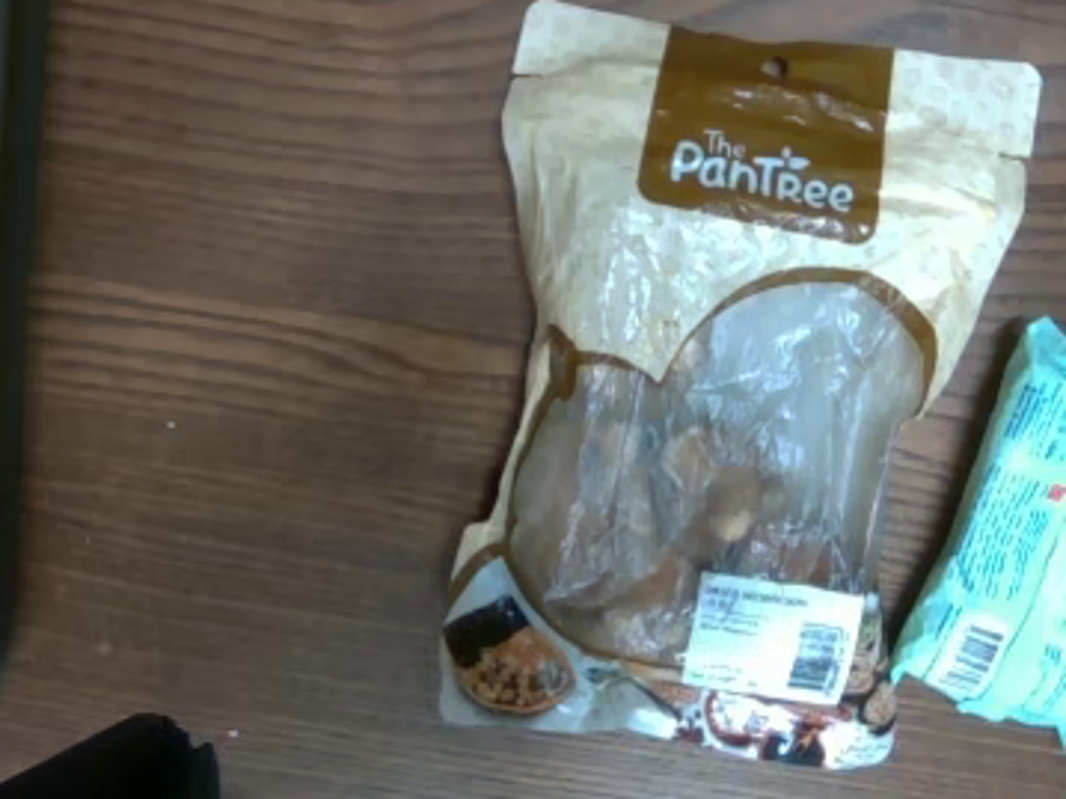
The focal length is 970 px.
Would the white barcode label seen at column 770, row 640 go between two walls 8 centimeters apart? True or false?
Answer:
True
